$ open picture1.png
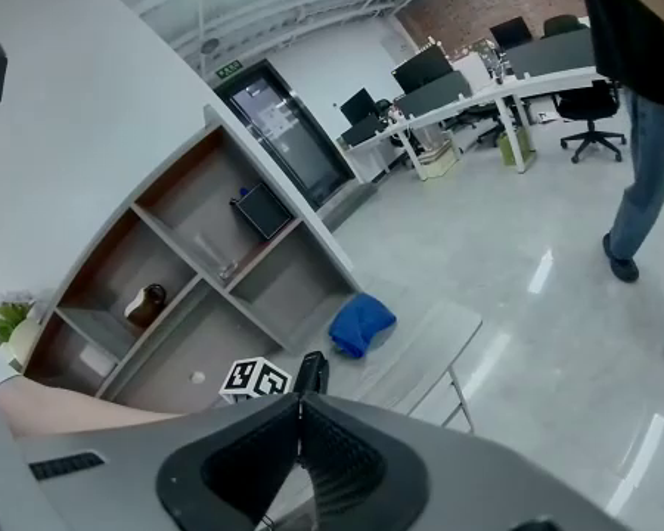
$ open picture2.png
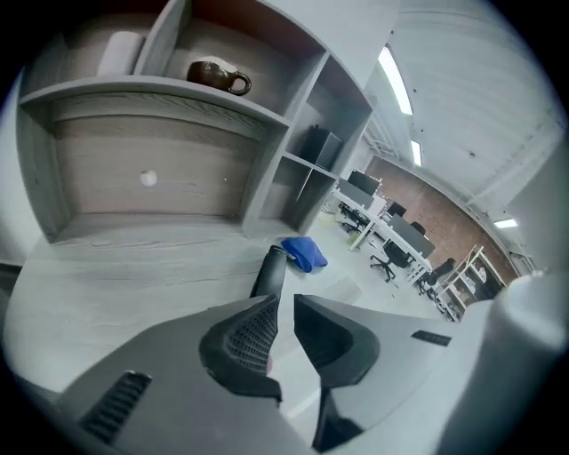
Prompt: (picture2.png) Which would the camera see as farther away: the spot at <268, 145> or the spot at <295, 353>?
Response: The spot at <268, 145>.

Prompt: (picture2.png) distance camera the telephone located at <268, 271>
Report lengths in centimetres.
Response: Roughly 28.3 cm.

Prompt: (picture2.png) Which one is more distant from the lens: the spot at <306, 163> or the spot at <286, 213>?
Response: The spot at <286, 213>.

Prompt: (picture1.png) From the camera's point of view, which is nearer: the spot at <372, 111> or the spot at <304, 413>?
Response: The spot at <304, 413>.

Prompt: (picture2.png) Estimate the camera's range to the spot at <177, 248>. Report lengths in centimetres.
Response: Roughly 27.8 cm.

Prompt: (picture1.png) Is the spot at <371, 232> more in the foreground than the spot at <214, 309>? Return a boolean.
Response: False

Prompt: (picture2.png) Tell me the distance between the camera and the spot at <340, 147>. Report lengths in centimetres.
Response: Roughly 42.0 cm.

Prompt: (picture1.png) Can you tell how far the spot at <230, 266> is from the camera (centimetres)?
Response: Roughly 56.5 cm.

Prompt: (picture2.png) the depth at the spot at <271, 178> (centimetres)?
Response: Roughly 32.7 cm.

